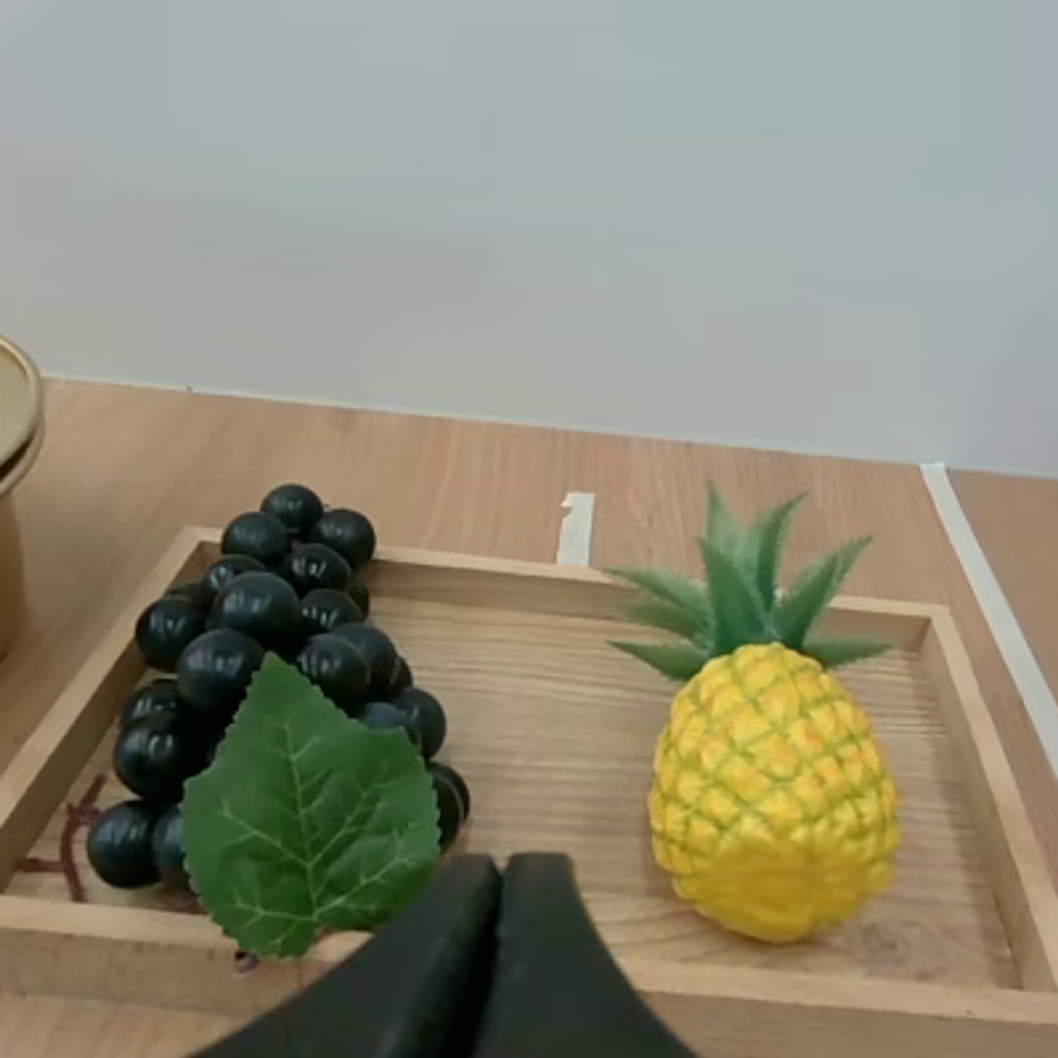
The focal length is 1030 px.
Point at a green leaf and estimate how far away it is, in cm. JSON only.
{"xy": [311, 818], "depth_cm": 21.8}
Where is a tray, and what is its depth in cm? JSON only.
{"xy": [953, 979], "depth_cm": 24.9}
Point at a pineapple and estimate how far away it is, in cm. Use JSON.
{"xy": [770, 794], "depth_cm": 21.7}
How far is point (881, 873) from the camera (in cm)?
22.9
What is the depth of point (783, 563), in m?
0.406
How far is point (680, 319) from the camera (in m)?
0.452
